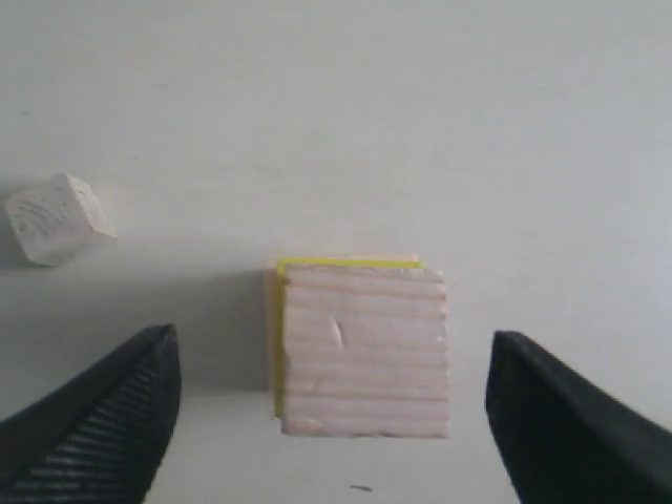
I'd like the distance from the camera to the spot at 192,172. about 341 mm
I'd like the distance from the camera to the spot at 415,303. about 158 mm
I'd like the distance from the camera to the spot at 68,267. about 327 mm
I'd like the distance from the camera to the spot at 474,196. about 358 mm
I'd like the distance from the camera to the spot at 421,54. about 366 mm
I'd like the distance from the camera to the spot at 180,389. about 125 mm
